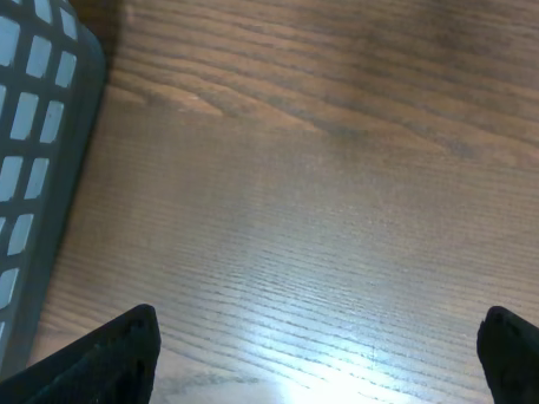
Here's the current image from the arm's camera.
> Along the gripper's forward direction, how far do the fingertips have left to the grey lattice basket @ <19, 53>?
~139 mm
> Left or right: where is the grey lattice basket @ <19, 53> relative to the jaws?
left
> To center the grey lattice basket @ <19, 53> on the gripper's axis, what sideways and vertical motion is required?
left by 155 mm / up by 50 mm
